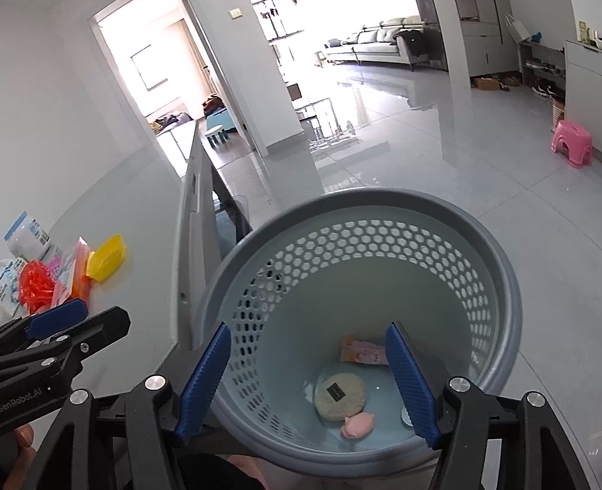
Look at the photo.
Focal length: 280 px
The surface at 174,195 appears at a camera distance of 41.4 cm.
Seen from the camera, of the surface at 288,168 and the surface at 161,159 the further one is the surface at 288,168.
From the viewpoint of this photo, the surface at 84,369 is 20.2 cm away.
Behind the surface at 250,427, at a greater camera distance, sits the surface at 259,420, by 2.5 cm.
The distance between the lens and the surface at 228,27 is 165.1 cm.
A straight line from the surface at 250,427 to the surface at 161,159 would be 73.1 cm long.
